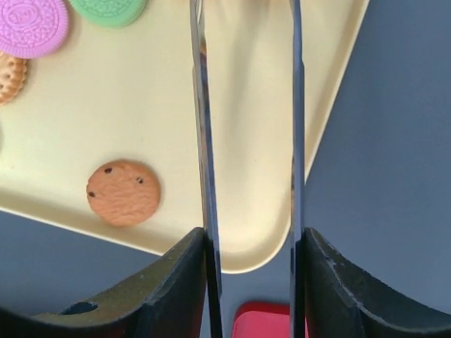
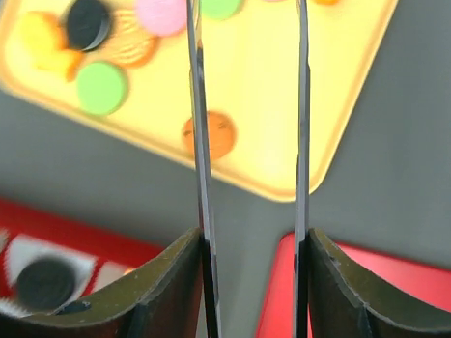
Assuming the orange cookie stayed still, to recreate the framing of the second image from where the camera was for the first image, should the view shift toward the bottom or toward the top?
toward the bottom
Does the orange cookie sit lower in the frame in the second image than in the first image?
no
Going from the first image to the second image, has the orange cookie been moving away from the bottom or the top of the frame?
the bottom
